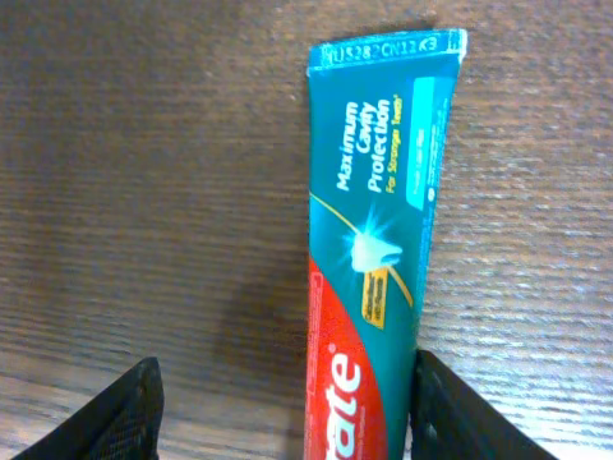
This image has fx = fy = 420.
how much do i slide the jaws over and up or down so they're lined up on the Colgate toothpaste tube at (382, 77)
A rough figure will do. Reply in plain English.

Translate 2cm right and 6cm up.

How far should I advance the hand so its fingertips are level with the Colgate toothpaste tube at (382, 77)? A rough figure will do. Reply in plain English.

2cm along the approach axis.

